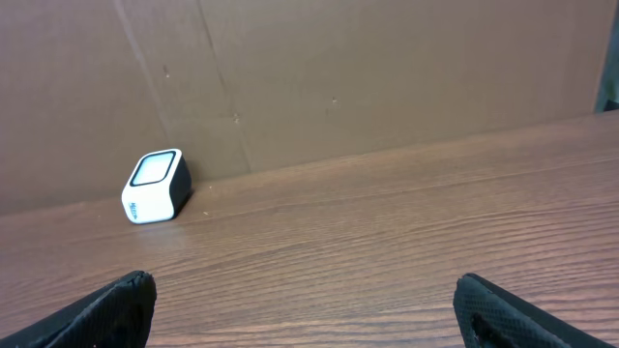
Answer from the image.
Input: dist the grained wooden table near [387, 242] to the glossy plastic scanner near [155, 187]?
Output: 38.7 centimeters
Input: I need the width of the glossy plastic scanner near [155, 187].
Output: 11.9 centimeters
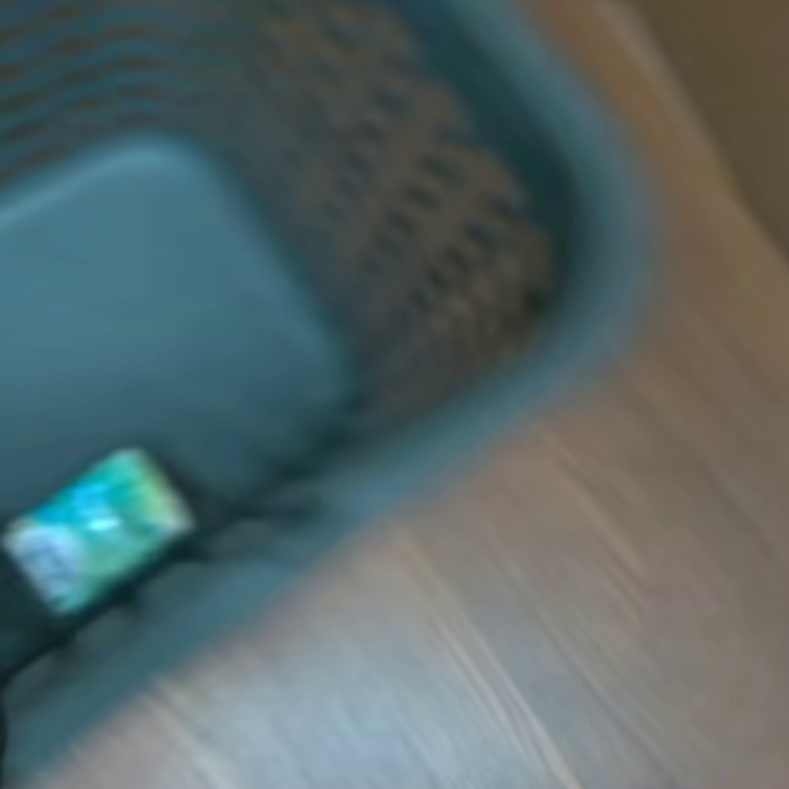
Input: I need the width of the teal-green packet near [97, 530].
Output: 5.9 centimeters
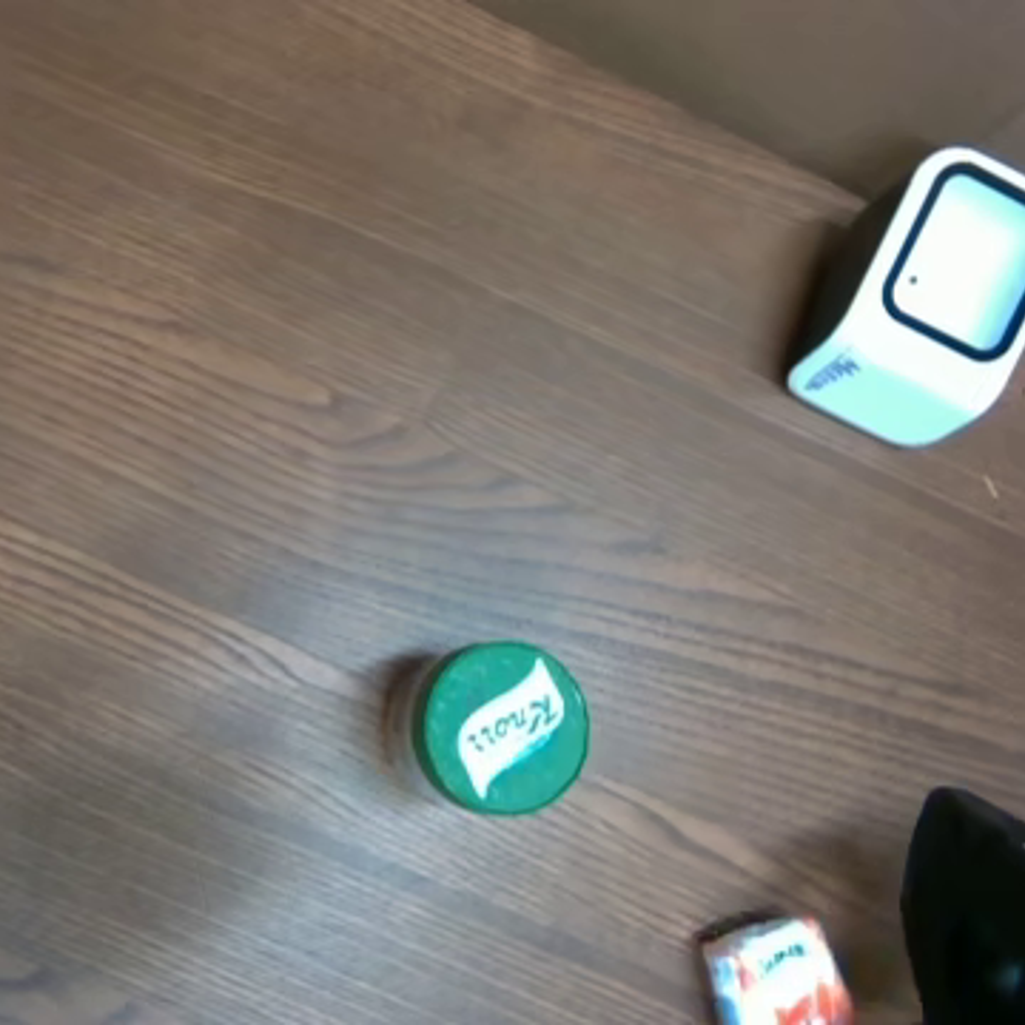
Input: I need the width of the green lid near [496, 730].
Output: 6.8 centimeters
